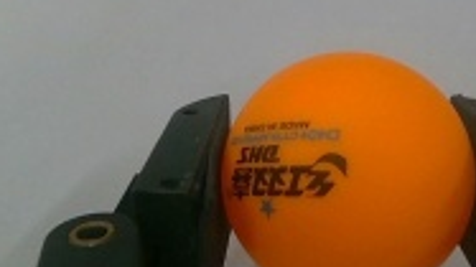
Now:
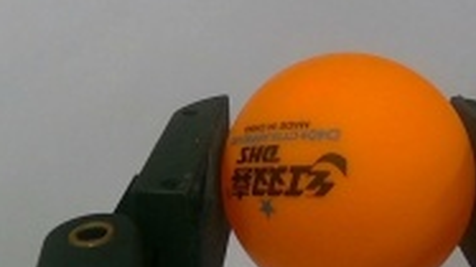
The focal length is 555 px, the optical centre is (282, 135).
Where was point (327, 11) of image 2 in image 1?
out of view
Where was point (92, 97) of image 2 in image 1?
out of view
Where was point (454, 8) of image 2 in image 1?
out of view
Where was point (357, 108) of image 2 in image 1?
moved
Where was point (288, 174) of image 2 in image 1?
moved
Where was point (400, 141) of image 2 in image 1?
moved
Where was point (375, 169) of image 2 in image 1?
moved
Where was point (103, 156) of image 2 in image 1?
out of view
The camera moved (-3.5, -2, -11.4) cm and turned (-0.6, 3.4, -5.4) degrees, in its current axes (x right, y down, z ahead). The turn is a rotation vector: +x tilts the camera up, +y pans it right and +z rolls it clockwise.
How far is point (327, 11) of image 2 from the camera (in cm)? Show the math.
In image 1: out of view, so can't triangulate
Depth ≈ 31.4 cm
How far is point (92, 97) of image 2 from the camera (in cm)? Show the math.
In image 1: out of view, so can't triangulate
Depth ≈ 26.0 cm
